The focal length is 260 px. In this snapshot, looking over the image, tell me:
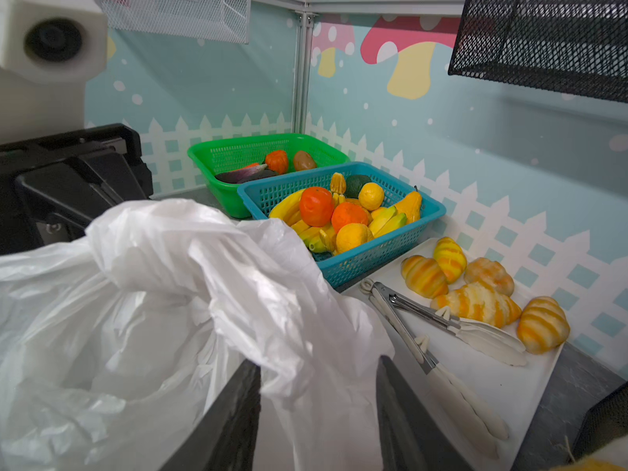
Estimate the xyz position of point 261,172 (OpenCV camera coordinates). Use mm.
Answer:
(-142, -162, 718)

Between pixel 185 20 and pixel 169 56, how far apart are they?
0.508 feet

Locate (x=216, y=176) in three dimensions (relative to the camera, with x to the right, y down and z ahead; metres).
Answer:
(-0.251, -0.145, 0.679)

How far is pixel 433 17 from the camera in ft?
1.615

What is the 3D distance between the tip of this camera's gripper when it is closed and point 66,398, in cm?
9.5

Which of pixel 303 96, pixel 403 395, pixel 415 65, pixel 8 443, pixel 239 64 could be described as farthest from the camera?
pixel 303 96

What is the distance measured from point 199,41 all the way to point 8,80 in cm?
63.4

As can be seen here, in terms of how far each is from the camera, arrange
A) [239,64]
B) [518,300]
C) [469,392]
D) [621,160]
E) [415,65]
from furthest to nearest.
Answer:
[239,64] > [415,65] > [518,300] > [621,160] > [469,392]

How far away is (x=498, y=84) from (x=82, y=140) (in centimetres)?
57.6

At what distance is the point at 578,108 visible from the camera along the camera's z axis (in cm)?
38.0

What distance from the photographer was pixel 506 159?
1.529 ft

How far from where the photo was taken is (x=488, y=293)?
1.409 feet

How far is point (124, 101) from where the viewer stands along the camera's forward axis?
578mm

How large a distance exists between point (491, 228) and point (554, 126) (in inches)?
7.37

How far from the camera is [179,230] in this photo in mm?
92

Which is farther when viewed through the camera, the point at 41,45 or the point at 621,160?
the point at 621,160

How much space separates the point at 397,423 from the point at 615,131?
527 millimetres

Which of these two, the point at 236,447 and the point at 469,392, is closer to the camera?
the point at 236,447

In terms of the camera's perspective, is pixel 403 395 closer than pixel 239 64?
Yes

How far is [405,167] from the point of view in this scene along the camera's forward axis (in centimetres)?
63.0

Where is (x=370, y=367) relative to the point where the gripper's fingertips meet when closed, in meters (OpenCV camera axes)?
(0.024, 0.007, 0.021)

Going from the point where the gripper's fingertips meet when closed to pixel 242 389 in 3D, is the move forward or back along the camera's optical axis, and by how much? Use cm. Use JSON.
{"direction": "back", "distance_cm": 1.7}

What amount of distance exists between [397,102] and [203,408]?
0.645 meters

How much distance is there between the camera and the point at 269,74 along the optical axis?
2.447 ft

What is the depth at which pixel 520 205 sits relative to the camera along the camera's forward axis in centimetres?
47.0

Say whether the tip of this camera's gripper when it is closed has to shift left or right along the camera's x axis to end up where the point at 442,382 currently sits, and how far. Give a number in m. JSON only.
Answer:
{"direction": "right", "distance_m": 0.157}

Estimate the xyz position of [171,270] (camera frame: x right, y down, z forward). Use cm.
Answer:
(-5.1, 1.2, 9.6)
